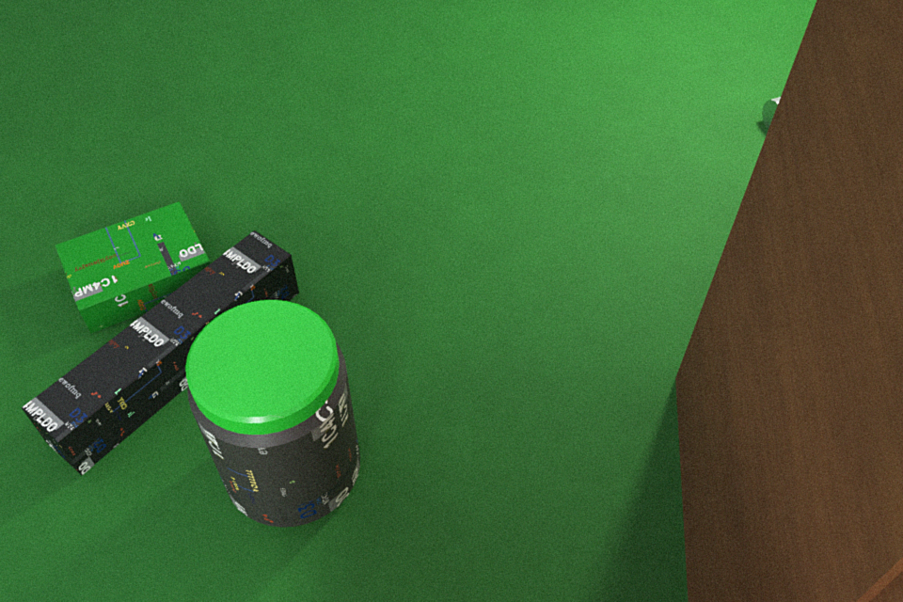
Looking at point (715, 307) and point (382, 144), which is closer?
point (715, 307)

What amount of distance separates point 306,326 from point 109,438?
0.560 feet

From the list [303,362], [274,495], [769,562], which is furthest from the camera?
[274,495]

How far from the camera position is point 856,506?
0.884 ft

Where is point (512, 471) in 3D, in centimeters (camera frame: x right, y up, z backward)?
(3.7, -10.4, -52.7)

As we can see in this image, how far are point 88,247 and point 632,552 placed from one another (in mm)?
415

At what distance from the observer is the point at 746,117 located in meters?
0.738

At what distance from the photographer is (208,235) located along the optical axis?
64.8 centimetres

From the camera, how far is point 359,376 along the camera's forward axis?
1.869 ft

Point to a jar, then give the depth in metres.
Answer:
(275, 411), 0.415 metres

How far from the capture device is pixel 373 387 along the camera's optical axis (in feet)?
1.853

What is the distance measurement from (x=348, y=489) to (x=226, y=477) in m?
0.074

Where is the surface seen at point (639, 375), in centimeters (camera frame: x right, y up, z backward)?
(12.4, -4.9, -57.1)

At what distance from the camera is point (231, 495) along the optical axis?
19.36 inches

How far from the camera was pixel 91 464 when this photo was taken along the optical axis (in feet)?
1.723

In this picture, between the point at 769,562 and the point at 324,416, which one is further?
the point at 324,416

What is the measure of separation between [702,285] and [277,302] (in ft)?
1.043

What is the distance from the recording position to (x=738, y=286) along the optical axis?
433 mm
